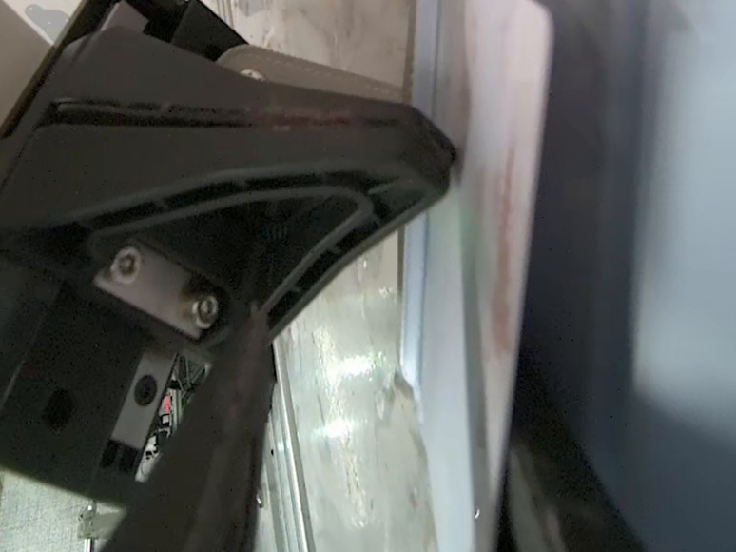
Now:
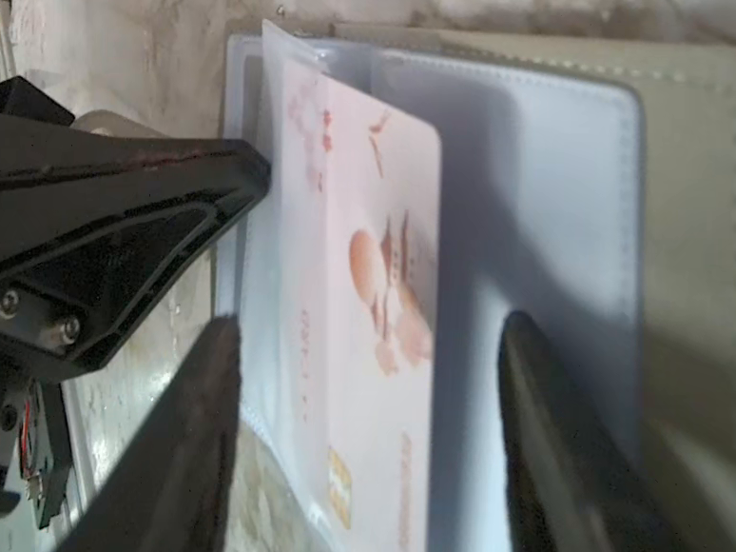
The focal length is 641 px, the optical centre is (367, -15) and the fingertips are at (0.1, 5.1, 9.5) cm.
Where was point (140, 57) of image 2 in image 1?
out of view
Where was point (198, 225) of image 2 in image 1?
[350, 216]
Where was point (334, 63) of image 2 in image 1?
out of view
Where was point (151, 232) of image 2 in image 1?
[303, 212]
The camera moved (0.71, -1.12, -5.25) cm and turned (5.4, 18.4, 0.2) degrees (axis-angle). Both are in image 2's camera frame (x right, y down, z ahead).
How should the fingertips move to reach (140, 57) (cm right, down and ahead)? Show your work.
In image 1: out of view, so can't triangulate
Depth ≈ 27.5 cm
Right of the camera ≈ -9.8 cm
Down from the camera ≈ 2.9 cm
Offset = (right, down, depth) − fingertips = (-9.8, 2.9, 27.5) − (0.1, 5.1, 9.5) = (-9.9, -2.2, 18.0) cm
If I closed now, would that point be between the fingertips? no
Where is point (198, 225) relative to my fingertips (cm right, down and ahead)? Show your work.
In image 1: (350, 216)
Lens distortion: small, but non-square pixels can throw off triangulation
Depth ≈ 15.9 cm
Right of the camera ≈ -4.2 cm
Down from the camera ≈ 5.6 cm
Offset = (right, down, depth) − fingertips = (-4.2, 5.6, 15.9) − (0.1, 5.1, 9.5) = (-4.3, 0.5, 6.4) cm
If I closed now, would that point be between the fingertips? no
